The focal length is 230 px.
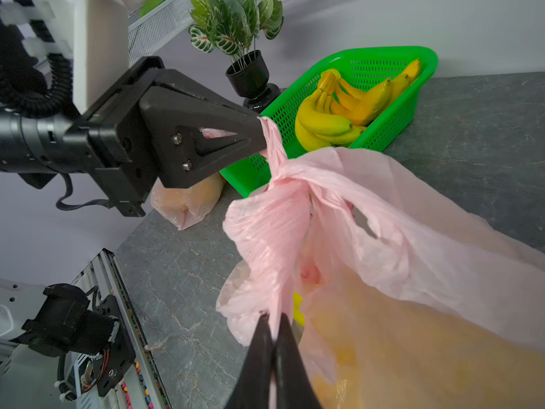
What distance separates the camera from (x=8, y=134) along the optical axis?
12.9 cm

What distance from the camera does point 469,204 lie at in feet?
0.981

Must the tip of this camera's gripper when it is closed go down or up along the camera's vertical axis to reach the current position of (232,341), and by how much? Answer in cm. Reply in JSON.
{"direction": "down", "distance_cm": 13.9}

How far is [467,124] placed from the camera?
1.201 ft

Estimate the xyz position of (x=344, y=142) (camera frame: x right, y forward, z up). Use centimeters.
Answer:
(12.1, 38.5, 9.7)

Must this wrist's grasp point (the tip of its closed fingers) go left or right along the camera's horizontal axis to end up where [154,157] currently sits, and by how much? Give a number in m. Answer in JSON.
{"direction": "left", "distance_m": 0.074}

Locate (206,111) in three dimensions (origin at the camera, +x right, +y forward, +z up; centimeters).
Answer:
(-3.7, 12.8, 4.9)

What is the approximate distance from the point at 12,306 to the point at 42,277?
1.303ft

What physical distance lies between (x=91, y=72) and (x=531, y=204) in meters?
0.427

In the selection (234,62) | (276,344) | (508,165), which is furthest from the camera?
(234,62)

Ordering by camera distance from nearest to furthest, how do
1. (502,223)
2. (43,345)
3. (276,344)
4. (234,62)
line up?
(276,344) → (502,223) → (43,345) → (234,62)

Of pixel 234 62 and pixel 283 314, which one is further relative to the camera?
pixel 234 62

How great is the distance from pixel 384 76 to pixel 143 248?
0.659 metres

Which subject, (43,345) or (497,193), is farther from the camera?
(43,345)

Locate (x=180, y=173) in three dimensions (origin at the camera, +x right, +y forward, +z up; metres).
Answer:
(-0.062, 0.153, 0.020)

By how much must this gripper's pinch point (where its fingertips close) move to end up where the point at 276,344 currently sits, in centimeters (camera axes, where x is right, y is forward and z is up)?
(0.2, -2.1, 0.6)

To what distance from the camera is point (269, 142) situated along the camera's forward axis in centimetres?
13.2

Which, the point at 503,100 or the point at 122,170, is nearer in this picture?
the point at 122,170

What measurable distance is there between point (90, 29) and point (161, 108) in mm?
41

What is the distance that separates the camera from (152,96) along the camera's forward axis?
0.123 metres

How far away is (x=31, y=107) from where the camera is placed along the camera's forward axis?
126mm

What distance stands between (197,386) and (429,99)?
597 millimetres

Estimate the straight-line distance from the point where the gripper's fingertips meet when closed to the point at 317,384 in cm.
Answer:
12.6

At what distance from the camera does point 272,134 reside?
0.131m

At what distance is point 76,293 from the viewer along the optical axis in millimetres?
404

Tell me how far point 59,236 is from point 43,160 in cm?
65.6

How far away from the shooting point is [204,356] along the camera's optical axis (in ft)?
1.142
